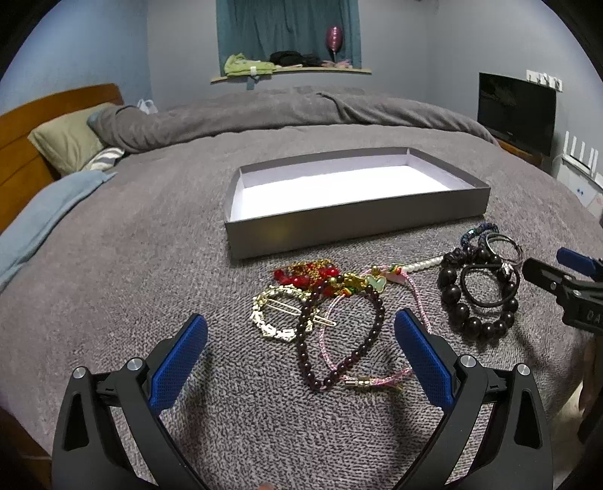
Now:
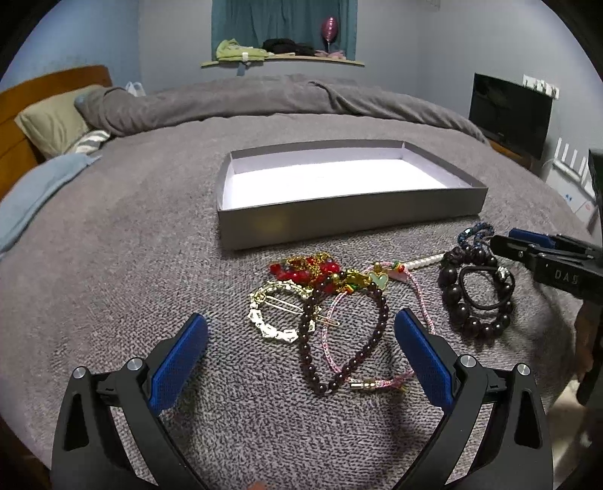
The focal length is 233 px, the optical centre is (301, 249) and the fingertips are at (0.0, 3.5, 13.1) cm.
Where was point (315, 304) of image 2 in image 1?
[313, 306]
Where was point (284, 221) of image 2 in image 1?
[288, 230]
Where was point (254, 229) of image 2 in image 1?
[259, 238]
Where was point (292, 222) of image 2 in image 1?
[296, 231]
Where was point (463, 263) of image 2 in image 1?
[464, 264]
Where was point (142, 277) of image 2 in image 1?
[156, 284]
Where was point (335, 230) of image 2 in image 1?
[338, 236]
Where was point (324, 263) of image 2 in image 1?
[323, 268]
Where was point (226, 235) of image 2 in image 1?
[233, 245]
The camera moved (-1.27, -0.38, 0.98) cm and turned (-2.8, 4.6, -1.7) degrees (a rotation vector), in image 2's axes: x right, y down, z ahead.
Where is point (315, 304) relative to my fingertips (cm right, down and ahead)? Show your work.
In image 1: (313, 306)
Lens distortion: small
Corrected for the turn = (313, 306) rotated by (2.8, -4.6, 1.7) degrees = (293, 294)
Disparity in x = 293 - 315 = -22 px
Pixels from centre = 293 - 301 = -8 px
Depth = (focal length * move right - pixels from centre * move ahead) / disparity = (233 * (-1.27) - (-8) * 0.98) / (-22) = (-295.91 - (-7.84)) / (-22) = -288.07 / (-22) = 13.1 cm
Right of the camera = (x - centre x) * depth / focal length = (315 - 301) * 13.1 / 233 = 0.8 cm
Down from the camera = (y - centre y) * depth / focal length = (304 - 249) * 13.1 / 233 = 3.1 cm
Offset = (right, down, depth) - fingertips = (0.8, 3.1, 13.1) - (0.0, 3.5, 13.1) = (0.8, -0.4, 0.0) cm
Would closing now pinch that exact spot? yes
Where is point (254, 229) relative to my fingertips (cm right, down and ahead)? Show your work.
In image 1: (259, 238)
Lens distortion: small
Corrected for the turn = (259, 238) rotated by (2.8, -4.6, 1.7) degrees = (240, 225)
Disparity in x = 240 - 254 = -14 px
Pixels from centre = 240 - 301 = -61 px
Depth = (focal length * move right - pixels from centre * move ahead) / disparity = (233 * (-1.27) - (-61) * 0.98) / (-14) = (-295.91 - (-59.78)) / (-14) = -236.13 / (-14) = 16.9 cm
Right of the camera = (x - centre x) * depth / focal length = (254 - 301) * 16.9 / 233 = -3.4 cm
Down from the camera = (y - centre y) * depth / focal length = (229 - 249) * 16.9 / 233 = -1.5 cm
Offset = (right, down, depth) - fingertips = (-3.4, -1.5, 16.9) - (0.0, 3.5, 13.1) = (-3.4, -5.0, 3.8) cm
Would closing now pinch that exact spot? no
